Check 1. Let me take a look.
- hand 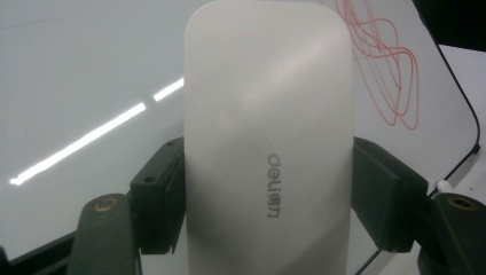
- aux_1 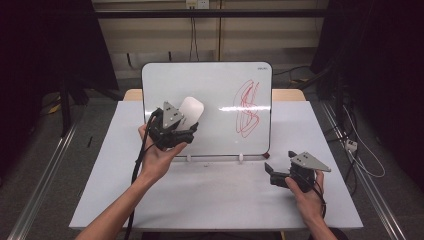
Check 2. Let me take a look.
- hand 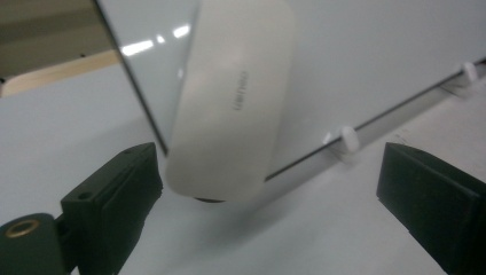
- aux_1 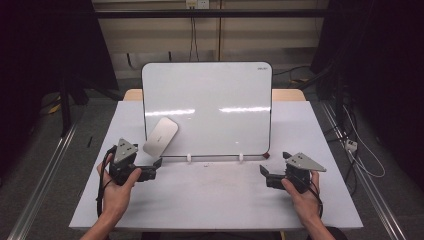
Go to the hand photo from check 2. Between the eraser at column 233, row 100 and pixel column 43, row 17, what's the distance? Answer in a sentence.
In the real scene, the eraser at column 233, row 100 and pixel column 43, row 17 are separated by 1.329 m, point to point.

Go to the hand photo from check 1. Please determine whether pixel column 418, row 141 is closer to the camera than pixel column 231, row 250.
no

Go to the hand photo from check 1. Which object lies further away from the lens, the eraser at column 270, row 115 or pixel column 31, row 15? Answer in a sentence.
Of the two, the eraser at column 270, row 115 and pixel column 31, row 15, the farther is pixel column 31, row 15.

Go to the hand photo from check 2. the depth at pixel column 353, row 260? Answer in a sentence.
Measured from the camera, pixel column 353, row 260 is 0.171 m away.

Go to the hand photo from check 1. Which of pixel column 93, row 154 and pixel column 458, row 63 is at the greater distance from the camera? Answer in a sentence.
Ranking pixel column 93, row 154 and pixel column 458, row 63 by depth, the farther comes out as pixel column 458, row 63.

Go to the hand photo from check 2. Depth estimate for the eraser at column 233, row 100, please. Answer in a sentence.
The camera is separated from the eraser at column 233, row 100 by 0.148 m.

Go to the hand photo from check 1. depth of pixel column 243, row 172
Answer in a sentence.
The scene depth at pixel column 243, row 172 is 0.086 m.

